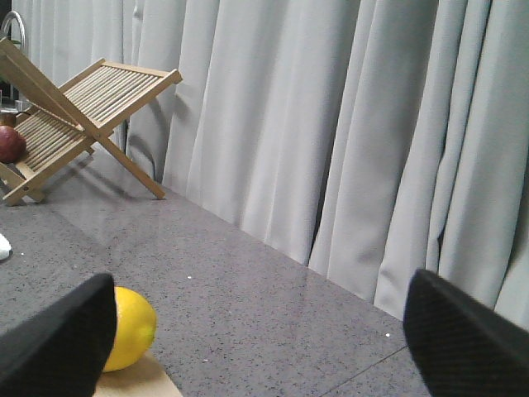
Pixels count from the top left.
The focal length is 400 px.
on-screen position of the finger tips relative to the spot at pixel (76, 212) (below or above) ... Below
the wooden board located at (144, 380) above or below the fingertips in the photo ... Below
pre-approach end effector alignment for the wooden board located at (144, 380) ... Left by 9.8 centimeters, then down by 19.0 centimeters
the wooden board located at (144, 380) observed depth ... 33.2 centimeters
